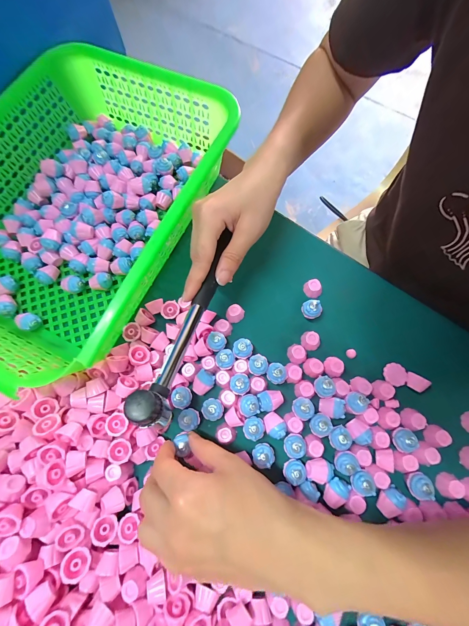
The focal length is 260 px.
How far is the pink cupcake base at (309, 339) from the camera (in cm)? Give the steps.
Endpoints: (310, 331), (310, 351)
Physical span ≈ 2.1 cm
Apparent span = 351 - 331 = 20 px
Distance from the camera = focal length * physical span / apparent span = 260 * 2.1 / 20 = 27.3 cm
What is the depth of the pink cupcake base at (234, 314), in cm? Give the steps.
Endpoints: (235, 303), (235, 323)
Physical span ≈ 2.2 cm
Apparent span = 323 - 303 = 20 px
Distance from the camera = focal length * physical span / apparent span = 260 * 2.2 / 20 = 28.6 cm
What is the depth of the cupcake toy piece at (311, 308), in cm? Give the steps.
Endpoints: (301, 309), (322, 309)
Physical span ≈ 2.4 cm
Apparent span = 322 - 301 = 21 px
Distance from the camera = focal length * physical span / apparent span = 260 * 2.4 / 21 = 29.7 cm
